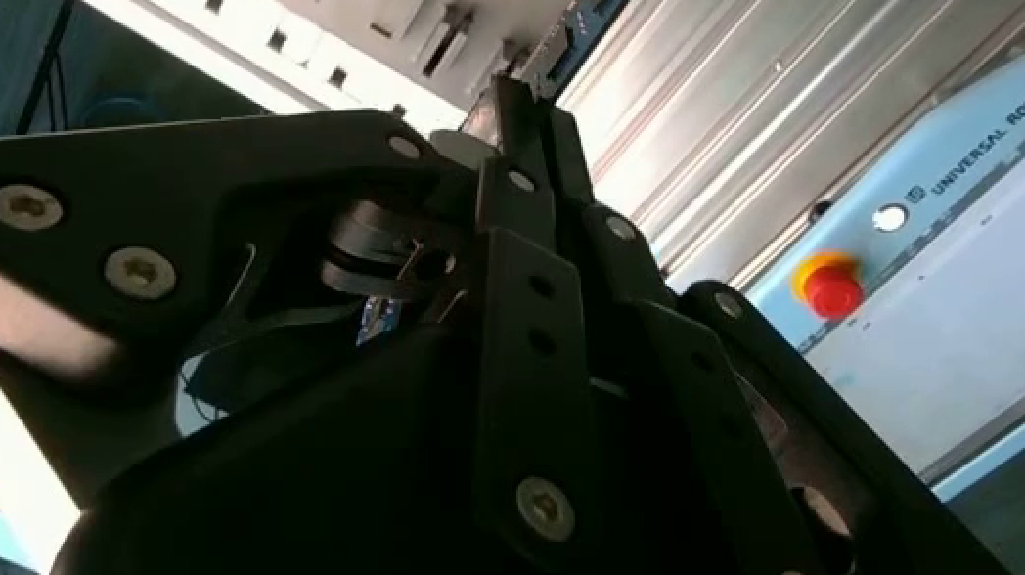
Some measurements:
Estimate the camera's range to the red button at (834,294). Answer in millimetres. Format: JSON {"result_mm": 421}
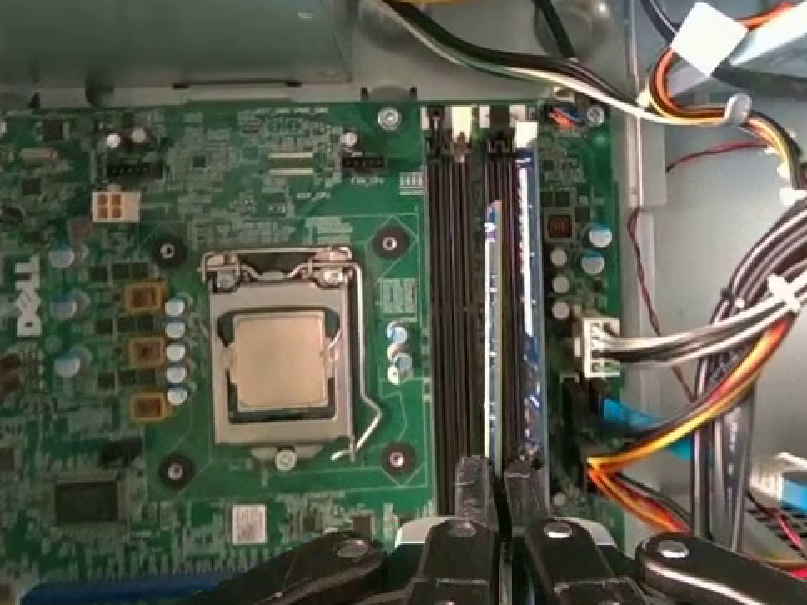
Estimate the camera's range to the CPU socket at (285,307). Answer in millimetres. Format: JSON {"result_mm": 223}
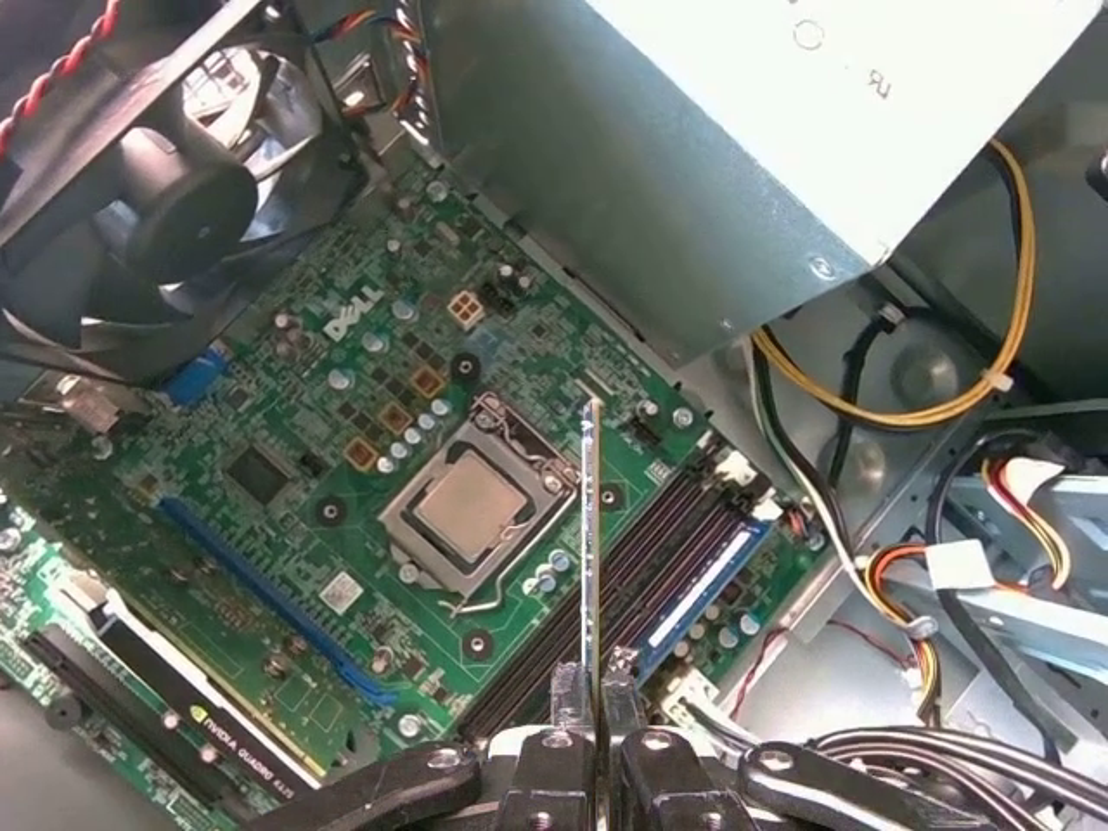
Estimate the camera's range to the motherboard at (324,528). Answer in millimetres. Format: JSON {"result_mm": 260}
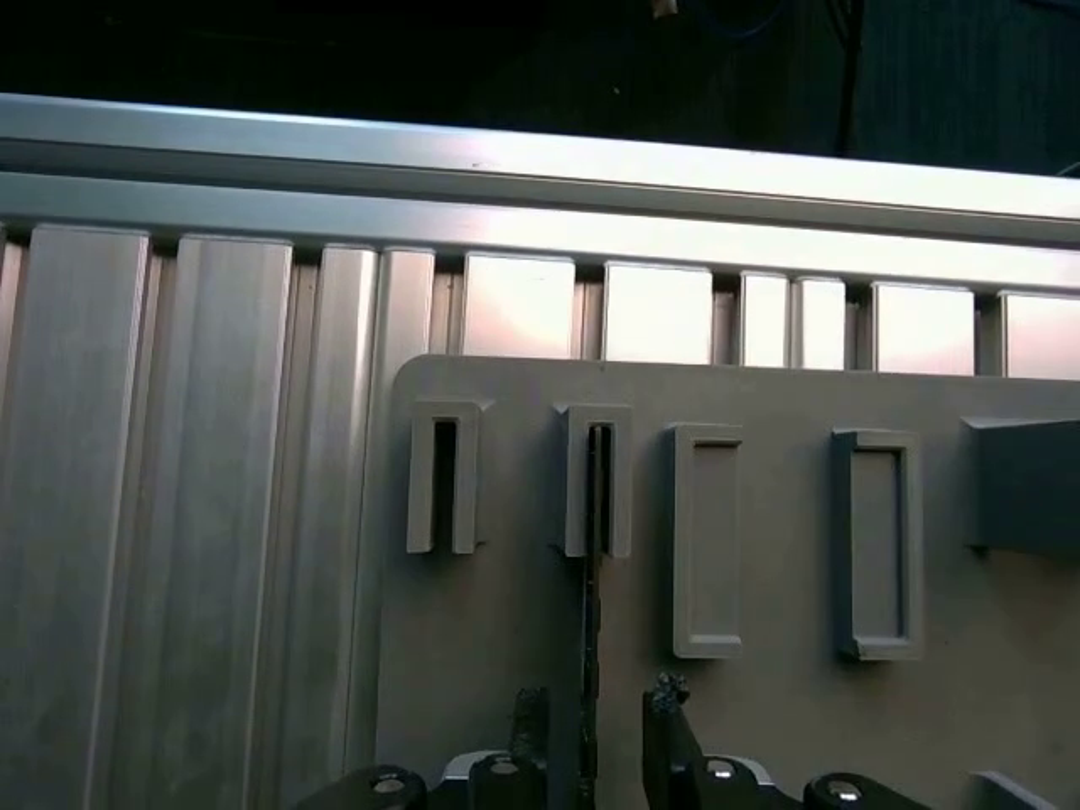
Estimate the camera's range to the matching narrow block at (874,463). Answer in millimetres. Format: JSON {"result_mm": 175}
